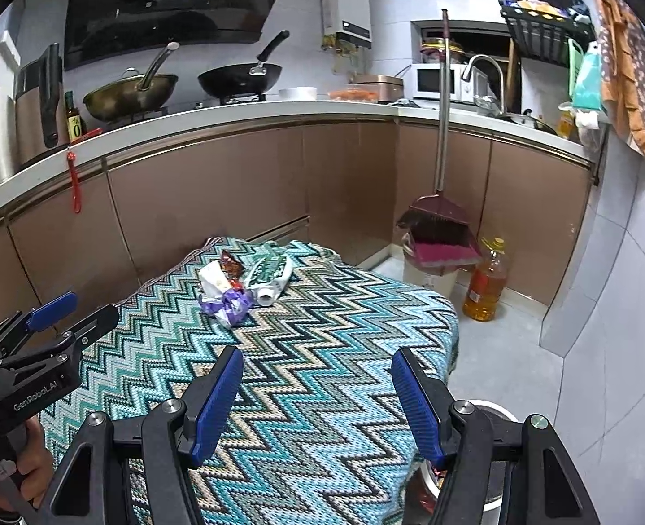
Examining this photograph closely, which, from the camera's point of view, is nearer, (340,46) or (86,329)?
(86,329)

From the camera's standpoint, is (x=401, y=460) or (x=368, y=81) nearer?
(x=401, y=460)

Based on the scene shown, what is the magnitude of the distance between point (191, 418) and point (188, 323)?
1.294 ft

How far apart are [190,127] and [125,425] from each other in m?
0.64

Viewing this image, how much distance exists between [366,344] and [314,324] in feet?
0.28

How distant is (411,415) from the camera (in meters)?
0.09

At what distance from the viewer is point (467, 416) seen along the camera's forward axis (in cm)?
6.7

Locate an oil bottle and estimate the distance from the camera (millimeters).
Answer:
[486, 284], 963 millimeters

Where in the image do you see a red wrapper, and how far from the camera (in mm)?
(231, 262), 496 mm

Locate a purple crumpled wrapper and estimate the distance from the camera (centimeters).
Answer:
(228, 304), 40.1 centimeters

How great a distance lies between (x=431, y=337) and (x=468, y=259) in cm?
68.0

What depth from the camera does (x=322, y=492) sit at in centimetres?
19.4

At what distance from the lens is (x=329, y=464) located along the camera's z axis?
22.2 centimetres

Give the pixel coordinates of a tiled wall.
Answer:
[616, 311]

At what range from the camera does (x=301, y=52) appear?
124.4 cm

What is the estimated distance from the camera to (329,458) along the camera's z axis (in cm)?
22.8

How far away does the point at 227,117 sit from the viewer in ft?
1.91

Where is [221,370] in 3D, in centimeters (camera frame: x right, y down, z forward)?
(-3.8, 4.0, 9.3)

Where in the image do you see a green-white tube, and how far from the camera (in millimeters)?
(272, 275), 485 millimeters

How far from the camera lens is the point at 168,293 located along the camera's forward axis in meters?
0.49

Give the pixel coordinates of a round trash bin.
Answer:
(496, 480)

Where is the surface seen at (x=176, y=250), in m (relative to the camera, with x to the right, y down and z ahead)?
(-0.360, -0.033, 0.616)

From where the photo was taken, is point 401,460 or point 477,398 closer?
point 401,460
